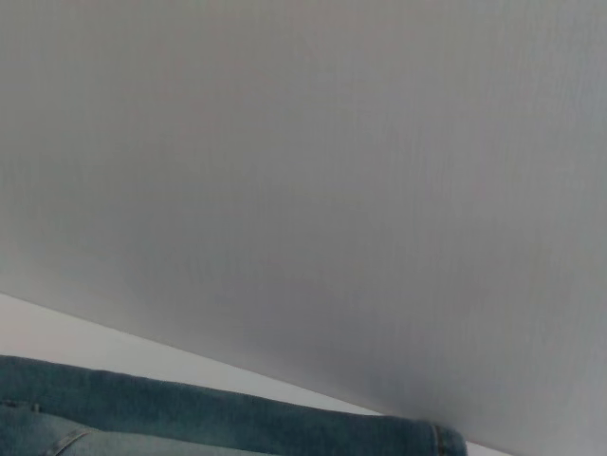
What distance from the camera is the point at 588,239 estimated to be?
0.892 feet

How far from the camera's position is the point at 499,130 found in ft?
0.873

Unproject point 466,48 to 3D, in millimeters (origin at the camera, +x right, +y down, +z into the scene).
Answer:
(69, -80, 257)

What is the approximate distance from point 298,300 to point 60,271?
0.203 metres

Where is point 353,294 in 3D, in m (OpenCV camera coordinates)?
(0.026, 0.039, 0.340)

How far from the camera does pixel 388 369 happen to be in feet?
1.164

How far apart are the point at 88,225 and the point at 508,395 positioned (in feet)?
0.974

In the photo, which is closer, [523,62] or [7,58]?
[523,62]

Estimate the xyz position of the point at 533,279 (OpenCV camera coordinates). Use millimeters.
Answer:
(112, 25, 291)

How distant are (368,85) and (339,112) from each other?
0.021 metres

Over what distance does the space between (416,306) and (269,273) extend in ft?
0.306

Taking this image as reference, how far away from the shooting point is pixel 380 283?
32.9cm

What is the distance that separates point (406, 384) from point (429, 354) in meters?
0.029

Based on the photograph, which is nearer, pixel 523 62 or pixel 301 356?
pixel 523 62

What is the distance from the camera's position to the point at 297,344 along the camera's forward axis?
0.376 m

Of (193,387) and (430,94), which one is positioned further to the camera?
(193,387)

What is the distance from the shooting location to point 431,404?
35.3 cm

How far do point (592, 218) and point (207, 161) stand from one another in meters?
0.208

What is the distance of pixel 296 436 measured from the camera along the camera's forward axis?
33.4 cm

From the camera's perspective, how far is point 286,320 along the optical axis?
371 millimetres

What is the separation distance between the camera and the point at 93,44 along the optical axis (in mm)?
339
